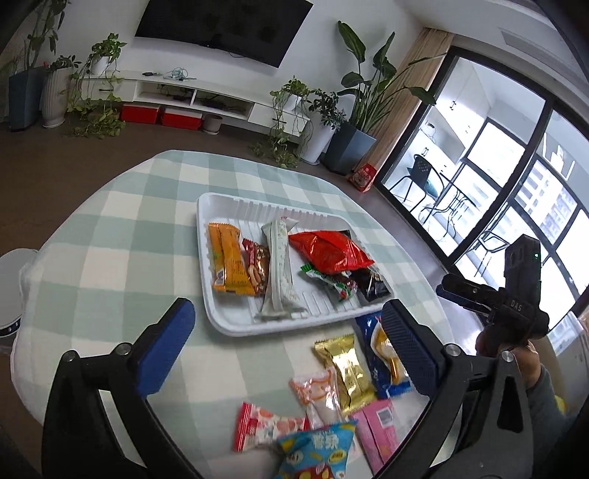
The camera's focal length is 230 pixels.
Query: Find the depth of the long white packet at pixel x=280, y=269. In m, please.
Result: 0.248
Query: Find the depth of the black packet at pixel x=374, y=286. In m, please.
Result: 0.317
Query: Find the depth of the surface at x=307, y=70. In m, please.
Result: 1.783
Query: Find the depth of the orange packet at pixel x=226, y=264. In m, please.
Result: 0.232
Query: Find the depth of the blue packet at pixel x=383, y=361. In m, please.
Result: 0.220
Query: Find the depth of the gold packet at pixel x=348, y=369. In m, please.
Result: 0.207
